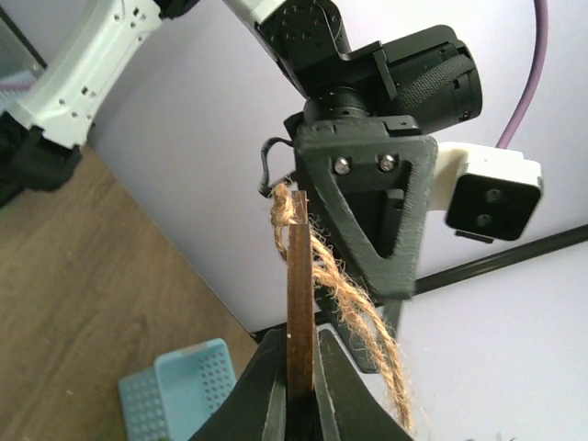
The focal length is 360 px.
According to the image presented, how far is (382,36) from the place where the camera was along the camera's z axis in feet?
2.059

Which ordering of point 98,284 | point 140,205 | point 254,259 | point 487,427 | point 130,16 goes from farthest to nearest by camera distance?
point 254,259 > point 140,205 > point 487,427 > point 98,284 > point 130,16

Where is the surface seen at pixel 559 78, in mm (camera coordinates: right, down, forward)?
(509, -270, 674)

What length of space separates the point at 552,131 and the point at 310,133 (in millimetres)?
780

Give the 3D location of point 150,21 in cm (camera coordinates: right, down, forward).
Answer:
(-16.4, -23.0, 40.9)

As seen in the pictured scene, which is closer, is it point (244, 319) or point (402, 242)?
point (402, 242)

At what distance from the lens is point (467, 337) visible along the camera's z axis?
833 mm

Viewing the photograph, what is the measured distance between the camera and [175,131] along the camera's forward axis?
0.734 metres

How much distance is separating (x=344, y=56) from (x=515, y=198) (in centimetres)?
15.6

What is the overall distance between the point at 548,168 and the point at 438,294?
396 millimetres

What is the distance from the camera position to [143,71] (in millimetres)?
665

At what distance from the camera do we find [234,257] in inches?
36.81

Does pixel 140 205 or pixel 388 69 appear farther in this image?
pixel 140 205

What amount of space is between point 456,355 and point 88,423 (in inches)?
28.79

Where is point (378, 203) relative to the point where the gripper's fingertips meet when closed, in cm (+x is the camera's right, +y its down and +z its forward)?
(4.5, -4.3, 9.6)

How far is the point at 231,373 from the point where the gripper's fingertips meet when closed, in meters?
0.666

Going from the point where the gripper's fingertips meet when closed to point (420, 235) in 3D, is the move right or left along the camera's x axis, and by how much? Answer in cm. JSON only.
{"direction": "right", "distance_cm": 5.0}

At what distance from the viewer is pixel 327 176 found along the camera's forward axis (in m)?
0.161

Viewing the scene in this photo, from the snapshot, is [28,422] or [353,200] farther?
[28,422]

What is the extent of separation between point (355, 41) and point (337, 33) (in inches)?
16.38

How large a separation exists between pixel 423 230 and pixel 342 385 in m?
0.098

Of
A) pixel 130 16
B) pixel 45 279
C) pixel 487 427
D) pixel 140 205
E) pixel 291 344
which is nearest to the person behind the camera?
pixel 291 344

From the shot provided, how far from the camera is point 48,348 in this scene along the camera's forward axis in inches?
18.32

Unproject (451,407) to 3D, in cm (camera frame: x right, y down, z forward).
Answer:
(33.0, 38.8, 73.6)

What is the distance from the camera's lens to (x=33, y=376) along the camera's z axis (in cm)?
43.7

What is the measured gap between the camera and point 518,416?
676 millimetres

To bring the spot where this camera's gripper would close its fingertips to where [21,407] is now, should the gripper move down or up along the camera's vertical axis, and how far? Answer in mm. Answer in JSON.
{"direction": "down", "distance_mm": 183}
